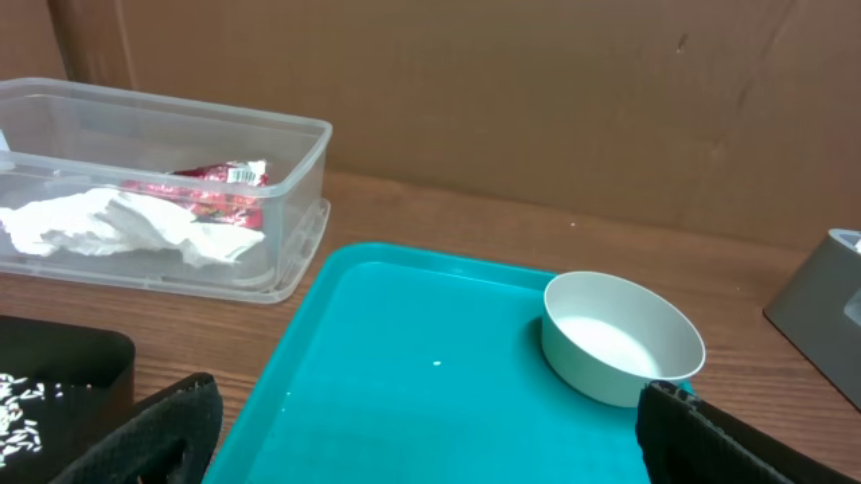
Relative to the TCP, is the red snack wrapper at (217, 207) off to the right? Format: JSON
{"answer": false}
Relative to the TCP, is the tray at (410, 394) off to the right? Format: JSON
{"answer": false}
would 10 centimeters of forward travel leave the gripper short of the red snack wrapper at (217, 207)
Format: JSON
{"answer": true}
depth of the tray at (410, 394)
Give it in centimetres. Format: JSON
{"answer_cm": 29.9}
